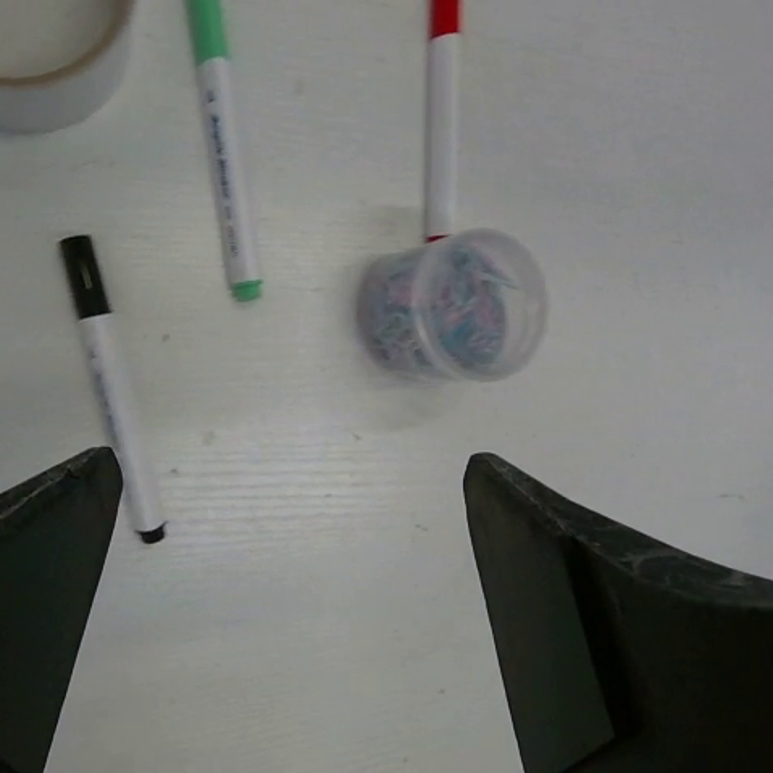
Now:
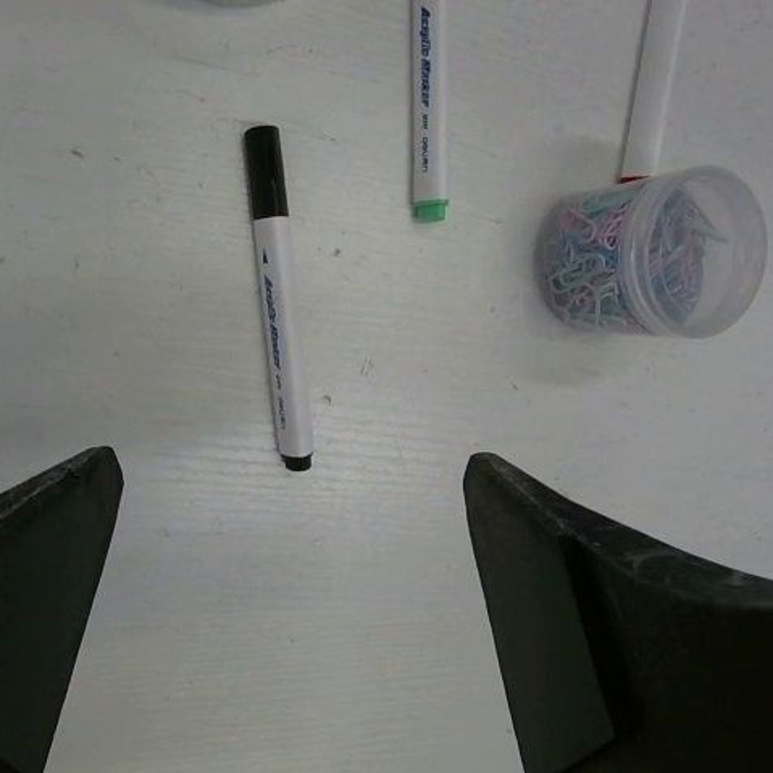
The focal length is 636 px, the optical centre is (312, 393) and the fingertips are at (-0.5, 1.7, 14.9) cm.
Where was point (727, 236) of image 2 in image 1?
[516, 284]
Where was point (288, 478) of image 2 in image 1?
[146, 550]
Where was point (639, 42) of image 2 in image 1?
[425, 117]
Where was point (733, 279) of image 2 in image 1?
[525, 322]
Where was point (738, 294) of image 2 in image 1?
[529, 335]
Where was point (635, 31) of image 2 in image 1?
[419, 108]
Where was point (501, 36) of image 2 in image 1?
[293, 127]
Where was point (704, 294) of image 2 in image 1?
[508, 335]
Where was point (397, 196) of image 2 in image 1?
[216, 279]
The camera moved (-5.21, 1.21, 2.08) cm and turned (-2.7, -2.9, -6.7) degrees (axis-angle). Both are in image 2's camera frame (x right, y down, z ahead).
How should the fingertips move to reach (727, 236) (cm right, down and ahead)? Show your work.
Same point in image 1: (516, 284)
Lens distortion: small
Without the rotation = (516, 284) rotated by (2.7, 2.9, 6.7) degrees = (567, 278)
Disparity in x = 567 - 727 = -160 px
Pixels from centre = 567 - 312 = 255 px
Depth = (focal length × move right - pixels from centre × move ahead) / disparity = (636 × (-5.21) - 255 × 2.08) / (-160) = (-3313.56 - 530.4) / (-160) = -3843.96 / (-160) = 24.0 cm
Right of the camera ≈ 15.9 cm
Down from the camera ≈ -6.0 cm
Offset = (right, down, depth) - fingertips = (15.9, -6.0, 24.0) - (-0.5, 1.7, 14.9) = (16.4, -7.7, 9.1) cm
Between the fingers? no
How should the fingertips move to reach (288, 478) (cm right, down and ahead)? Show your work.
Same point in image 1: (146, 550)
Lens distortion: small
Without the rotation = (146, 550) rotated by (2.7, 2.9, 6.7) degrees = (166, 499)
Disparity in x = 166 - 288 = -122 px
Pixels from centre = 166 - 312 = -146 px
Depth = (focal length × move right - pixels from centre × move ahead) / disparity = (636 × (-5.21) - (-146) × 2.08) / (-122) = (-3313.56 - (-303.68)) / (-122) = -3009.88 / (-122) = 24.7 cm
Right of the camera = (x - centre x) × depth / focal length = (288 - 312) × 24.7 / 636 = -0.9 cm
Down from the camera = (y - centre y) × depth / focal length = (478 - 393) × 24.7 / 636 = 3.3 cm
Offset = (right, down, depth) - fingertips = (-0.9, 3.3, 24.7) - (-0.5, 1.7, 14.9) = (-0.4, 1.6, 9.8) cm
Between the fingers? no
